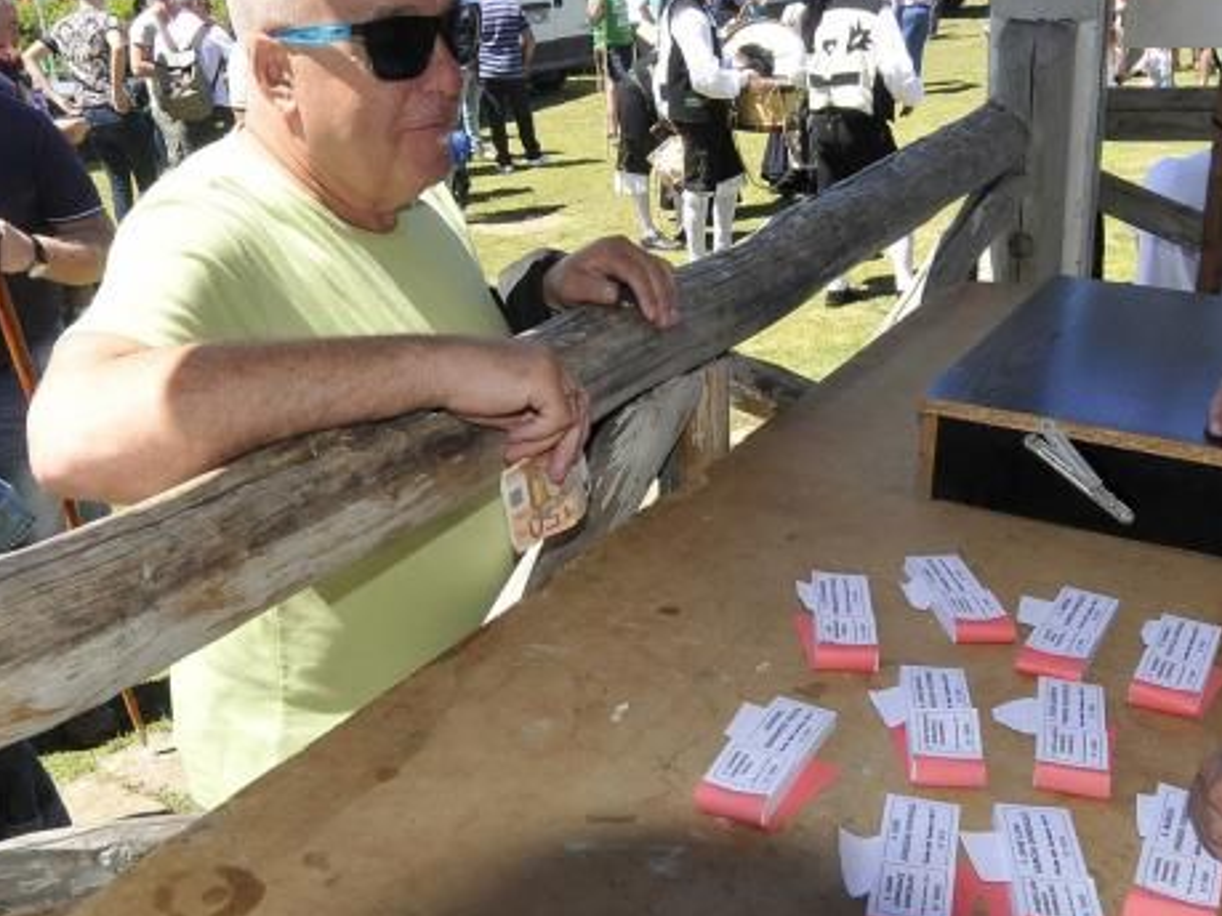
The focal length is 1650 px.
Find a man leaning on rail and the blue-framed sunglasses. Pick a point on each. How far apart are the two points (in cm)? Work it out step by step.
Man leaning on rail: at (323, 318), depth ≈ 154.6 cm
Blue-framed sunglasses: at (395, 38), depth ≈ 156.7 cm
Gap across the image ≈ 27.6 cm
Depth gap = 156.7 - 154.6 = 2.1 cm
Straight-line distance = √(gap across the image² + depth gap²) = √(27.6² + 2.1²) = 27.7 cm
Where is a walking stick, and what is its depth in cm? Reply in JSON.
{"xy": [27, 384], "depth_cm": 278.6}
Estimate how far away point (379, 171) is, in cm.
160.6
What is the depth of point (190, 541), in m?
1.217
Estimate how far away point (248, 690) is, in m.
1.545
